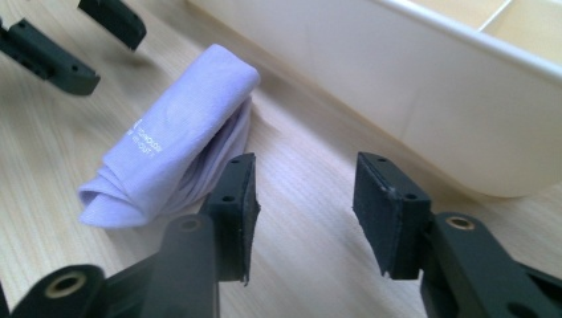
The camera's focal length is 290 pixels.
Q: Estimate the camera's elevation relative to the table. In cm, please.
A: It's 13.7 cm up.
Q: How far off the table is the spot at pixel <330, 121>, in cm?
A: It's 0.0 cm up.
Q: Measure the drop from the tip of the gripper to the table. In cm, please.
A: The drop is 3.3 cm.
